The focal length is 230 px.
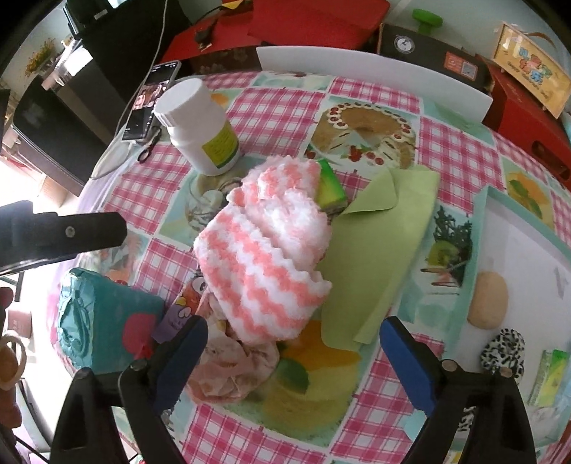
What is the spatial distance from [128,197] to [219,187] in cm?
14.1

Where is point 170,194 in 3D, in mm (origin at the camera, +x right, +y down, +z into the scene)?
(-132, -45, 238)

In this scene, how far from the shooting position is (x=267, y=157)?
23.4 cm

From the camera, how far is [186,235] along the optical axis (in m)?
0.213

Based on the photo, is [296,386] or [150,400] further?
[296,386]

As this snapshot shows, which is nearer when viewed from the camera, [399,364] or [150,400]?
[150,400]

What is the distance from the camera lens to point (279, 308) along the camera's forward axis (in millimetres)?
119

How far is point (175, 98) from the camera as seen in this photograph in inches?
5.94

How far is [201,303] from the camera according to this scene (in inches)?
5.76

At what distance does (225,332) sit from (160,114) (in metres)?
0.175

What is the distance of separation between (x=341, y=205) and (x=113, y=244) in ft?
0.539

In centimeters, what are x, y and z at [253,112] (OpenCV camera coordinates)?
(-4.2, -15.7, 26.6)

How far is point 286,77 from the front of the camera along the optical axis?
286 millimetres

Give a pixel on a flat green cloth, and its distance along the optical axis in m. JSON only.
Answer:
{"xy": [380, 247], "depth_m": 0.173}

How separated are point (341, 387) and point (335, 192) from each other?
152 millimetres

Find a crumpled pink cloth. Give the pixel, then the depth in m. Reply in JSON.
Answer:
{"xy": [234, 369], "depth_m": 0.134}

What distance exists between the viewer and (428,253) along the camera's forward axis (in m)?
0.165

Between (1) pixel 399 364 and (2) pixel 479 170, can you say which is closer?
(1) pixel 399 364

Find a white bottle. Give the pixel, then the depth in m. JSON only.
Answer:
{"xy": [201, 127], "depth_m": 0.172}

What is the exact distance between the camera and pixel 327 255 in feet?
0.588
